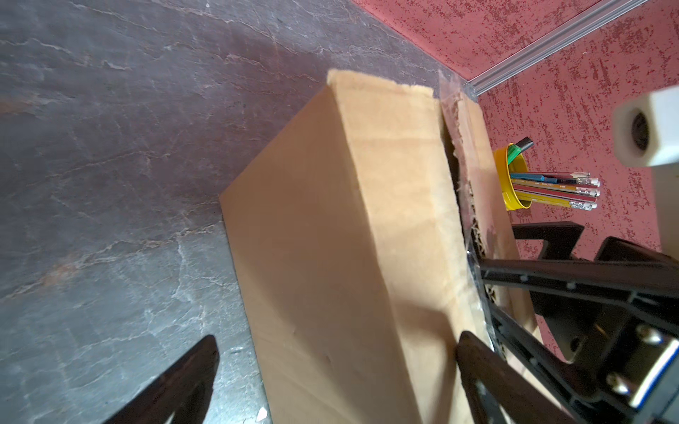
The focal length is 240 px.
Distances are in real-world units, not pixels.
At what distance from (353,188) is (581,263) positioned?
0.348 ft

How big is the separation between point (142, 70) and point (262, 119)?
0.319 feet

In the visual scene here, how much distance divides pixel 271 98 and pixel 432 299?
24.4cm

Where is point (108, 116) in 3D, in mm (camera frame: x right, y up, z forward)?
(-166, 64, 173)

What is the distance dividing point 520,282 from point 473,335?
0.04 meters

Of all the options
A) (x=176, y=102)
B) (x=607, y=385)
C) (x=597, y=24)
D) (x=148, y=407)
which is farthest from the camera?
(x=597, y=24)

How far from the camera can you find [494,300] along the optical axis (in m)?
0.12

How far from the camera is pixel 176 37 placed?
0.21m

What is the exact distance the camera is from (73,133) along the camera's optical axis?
160 mm

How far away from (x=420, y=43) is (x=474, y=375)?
1.943 ft

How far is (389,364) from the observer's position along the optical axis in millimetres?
81

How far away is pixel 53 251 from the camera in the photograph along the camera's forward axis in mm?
146

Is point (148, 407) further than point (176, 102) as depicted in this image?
No

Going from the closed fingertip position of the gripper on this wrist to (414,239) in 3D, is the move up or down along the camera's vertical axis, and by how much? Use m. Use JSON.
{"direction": "up", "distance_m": 0.041}

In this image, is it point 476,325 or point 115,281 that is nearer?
point 476,325

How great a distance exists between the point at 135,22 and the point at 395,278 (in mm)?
271

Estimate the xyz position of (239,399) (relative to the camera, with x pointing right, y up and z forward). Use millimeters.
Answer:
(-77, -140, 189)

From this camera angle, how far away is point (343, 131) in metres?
0.08

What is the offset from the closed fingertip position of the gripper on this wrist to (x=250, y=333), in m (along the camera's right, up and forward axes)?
(-0.073, -0.047, 0.108)

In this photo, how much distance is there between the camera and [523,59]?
0.57 metres

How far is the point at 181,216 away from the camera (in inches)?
7.42

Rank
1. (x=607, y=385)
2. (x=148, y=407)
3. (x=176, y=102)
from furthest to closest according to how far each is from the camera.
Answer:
(x=176, y=102), (x=607, y=385), (x=148, y=407)

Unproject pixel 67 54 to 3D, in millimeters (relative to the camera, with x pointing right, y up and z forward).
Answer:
(-187, 101, 165)

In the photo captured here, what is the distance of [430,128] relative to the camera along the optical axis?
0.11m

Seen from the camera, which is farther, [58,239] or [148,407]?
[58,239]

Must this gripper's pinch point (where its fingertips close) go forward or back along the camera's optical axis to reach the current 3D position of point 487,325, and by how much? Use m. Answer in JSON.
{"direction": "forward", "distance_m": 0.022}

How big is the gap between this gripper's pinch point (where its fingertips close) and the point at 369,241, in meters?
0.05
